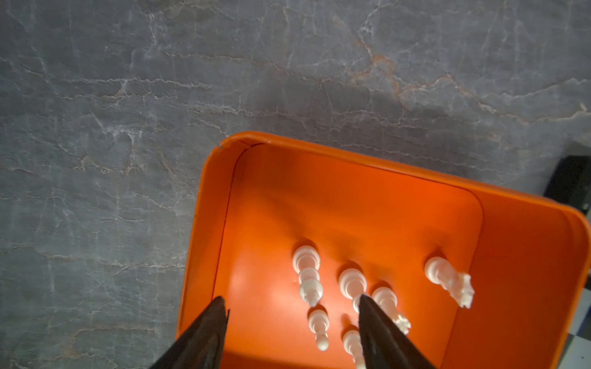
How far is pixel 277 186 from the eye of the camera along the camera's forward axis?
0.476ft

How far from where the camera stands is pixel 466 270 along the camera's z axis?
0.15m

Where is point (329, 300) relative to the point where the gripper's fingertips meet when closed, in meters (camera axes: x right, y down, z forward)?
(0.028, 0.028, 0.060)

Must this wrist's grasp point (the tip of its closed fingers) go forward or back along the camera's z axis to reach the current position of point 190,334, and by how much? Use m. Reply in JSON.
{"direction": "back", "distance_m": 0.025}

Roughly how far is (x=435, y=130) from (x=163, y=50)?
7.65 inches

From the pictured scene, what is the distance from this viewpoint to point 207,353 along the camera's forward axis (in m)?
0.07

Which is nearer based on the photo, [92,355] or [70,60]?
[70,60]

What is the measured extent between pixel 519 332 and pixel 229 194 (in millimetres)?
188

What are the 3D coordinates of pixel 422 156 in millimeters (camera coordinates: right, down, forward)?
(93, -22, 148)

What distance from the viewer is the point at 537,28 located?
141mm

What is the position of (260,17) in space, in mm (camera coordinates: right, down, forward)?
(-22, -106, 137)

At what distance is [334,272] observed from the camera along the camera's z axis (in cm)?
15.2

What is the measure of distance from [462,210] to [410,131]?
0.07m

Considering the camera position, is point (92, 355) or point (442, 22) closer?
point (442, 22)

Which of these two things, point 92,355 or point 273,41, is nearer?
point 273,41

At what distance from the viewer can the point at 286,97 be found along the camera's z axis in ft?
0.47

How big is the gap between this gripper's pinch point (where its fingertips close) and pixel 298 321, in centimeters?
7.6

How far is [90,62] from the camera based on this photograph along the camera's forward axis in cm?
13.8

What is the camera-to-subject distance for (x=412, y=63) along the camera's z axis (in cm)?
14.2

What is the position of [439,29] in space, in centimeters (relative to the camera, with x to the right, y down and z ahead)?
(9.9, -10.1, 14.0)

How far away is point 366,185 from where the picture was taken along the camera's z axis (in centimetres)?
14.6

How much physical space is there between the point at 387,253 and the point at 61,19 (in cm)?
26.6

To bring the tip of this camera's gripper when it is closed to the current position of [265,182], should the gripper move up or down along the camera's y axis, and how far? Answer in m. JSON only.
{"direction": "up", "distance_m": 0.055}

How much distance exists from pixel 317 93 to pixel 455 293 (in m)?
0.15

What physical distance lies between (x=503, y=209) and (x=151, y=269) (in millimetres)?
247
